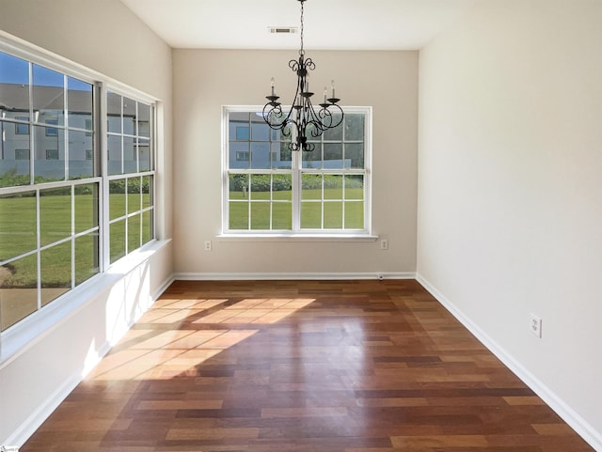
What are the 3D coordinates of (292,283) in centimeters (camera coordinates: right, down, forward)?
(-10, 66, 557)

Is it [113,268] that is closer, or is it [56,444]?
[56,444]

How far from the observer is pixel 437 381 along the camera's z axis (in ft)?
10.0

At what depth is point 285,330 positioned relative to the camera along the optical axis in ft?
13.2

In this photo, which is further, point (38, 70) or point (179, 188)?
point (179, 188)

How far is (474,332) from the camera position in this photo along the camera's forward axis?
392 centimetres

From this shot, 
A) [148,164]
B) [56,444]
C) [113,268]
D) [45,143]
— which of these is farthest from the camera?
[148,164]

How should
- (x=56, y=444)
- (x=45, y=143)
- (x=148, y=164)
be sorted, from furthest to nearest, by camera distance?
(x=148, y=164)
(x=45, y=143)
(x=56, y=444)

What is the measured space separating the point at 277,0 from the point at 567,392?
338cm

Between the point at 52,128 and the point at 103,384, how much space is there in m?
1.61

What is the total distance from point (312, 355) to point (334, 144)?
9.81 feet

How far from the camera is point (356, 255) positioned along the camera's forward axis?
226 inches

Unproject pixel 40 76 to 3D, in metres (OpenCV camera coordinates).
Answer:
(-1.49, -0.86, 2.76)

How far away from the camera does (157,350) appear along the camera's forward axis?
359 centimetres

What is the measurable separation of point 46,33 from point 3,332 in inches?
63.4

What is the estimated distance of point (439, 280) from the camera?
4918 mm

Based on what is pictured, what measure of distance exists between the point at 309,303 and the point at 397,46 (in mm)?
2988

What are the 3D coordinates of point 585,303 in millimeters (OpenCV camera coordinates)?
(1465, 397, 2477)

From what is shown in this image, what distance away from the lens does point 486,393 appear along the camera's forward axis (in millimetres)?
2920

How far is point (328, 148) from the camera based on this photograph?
227 inches

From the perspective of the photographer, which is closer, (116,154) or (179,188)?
(116,154)

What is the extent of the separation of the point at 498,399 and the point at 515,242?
3.41 ft

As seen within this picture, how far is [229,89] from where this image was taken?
552 cm
